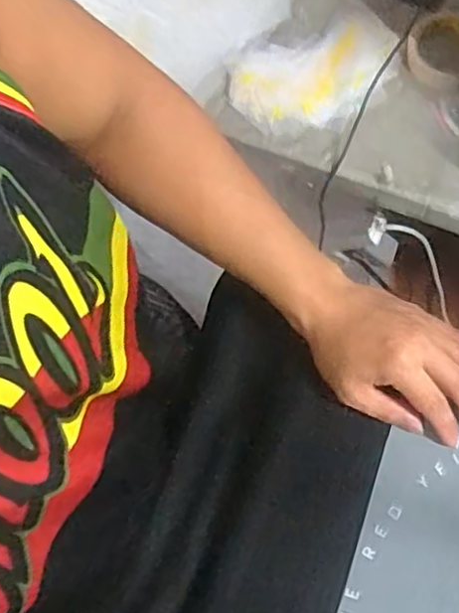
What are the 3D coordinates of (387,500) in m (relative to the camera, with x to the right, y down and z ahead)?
(0.120, 0.143, 0.465)

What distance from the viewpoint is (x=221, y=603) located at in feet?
1.538

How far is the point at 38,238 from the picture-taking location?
0.267 m

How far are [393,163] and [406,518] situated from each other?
0.398 m

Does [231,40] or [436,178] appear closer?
[436,178]

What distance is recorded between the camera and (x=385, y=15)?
2.523 ft

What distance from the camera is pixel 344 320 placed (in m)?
0.459

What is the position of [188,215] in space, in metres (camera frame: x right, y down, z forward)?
(-0.025, -0.064, 0.447)

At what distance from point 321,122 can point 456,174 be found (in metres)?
0.165

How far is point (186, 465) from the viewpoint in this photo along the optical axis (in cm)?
48.9

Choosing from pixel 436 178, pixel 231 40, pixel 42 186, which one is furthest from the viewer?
pixel 231 40

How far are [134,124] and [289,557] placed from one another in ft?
1.054

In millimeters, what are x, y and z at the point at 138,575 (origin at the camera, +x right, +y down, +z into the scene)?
(-59, 188, 476)

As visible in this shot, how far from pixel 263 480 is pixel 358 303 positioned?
151 millimetres

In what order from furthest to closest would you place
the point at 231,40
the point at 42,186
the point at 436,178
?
the point at 231,40 → the point at 436,178 → the point at 42,186

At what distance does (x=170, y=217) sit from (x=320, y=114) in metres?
0.330

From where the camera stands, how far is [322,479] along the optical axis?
0.479 metres

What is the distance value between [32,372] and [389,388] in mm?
269

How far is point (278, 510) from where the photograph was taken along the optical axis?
0.481m

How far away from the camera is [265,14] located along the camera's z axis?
2.532ft

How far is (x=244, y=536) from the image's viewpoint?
0.480 m
